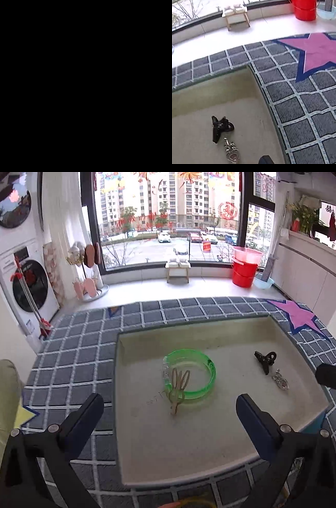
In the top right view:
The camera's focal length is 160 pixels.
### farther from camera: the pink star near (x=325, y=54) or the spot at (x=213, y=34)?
spot at (x=213, y=34)

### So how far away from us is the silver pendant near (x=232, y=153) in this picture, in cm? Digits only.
19.0

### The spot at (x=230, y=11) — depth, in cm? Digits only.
161.4

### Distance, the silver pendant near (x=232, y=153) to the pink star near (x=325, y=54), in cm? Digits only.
27.1

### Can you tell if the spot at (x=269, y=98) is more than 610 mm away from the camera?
No.

